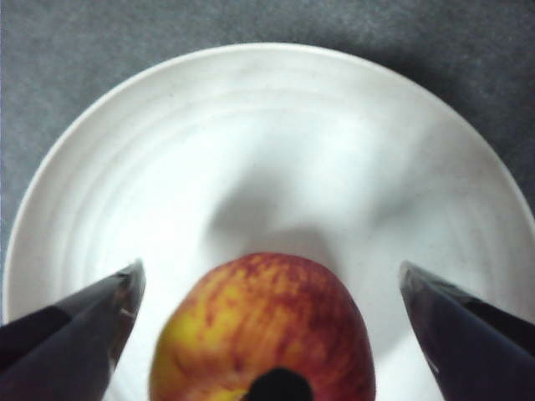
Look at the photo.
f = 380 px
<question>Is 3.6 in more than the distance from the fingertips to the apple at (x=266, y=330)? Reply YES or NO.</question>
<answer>YES.</answer>
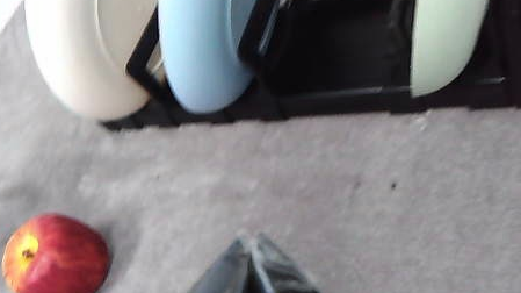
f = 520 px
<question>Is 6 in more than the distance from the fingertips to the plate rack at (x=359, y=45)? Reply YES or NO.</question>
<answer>NO.</answer>
